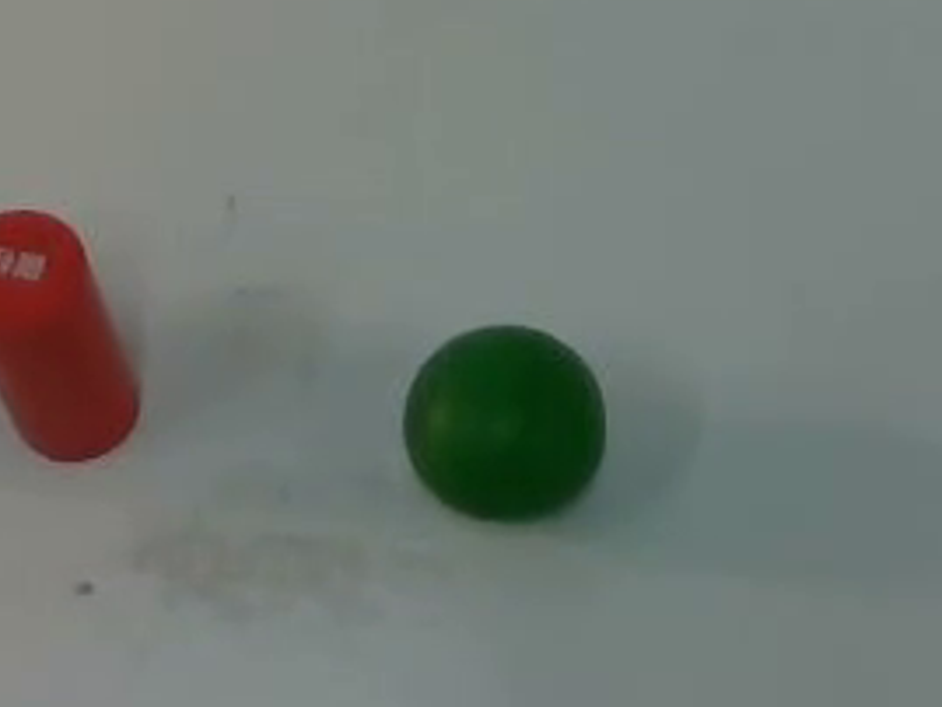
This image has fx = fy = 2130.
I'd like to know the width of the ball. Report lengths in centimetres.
approx. 4.4 centimetres
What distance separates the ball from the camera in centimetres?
approx. 45.6 centimetres
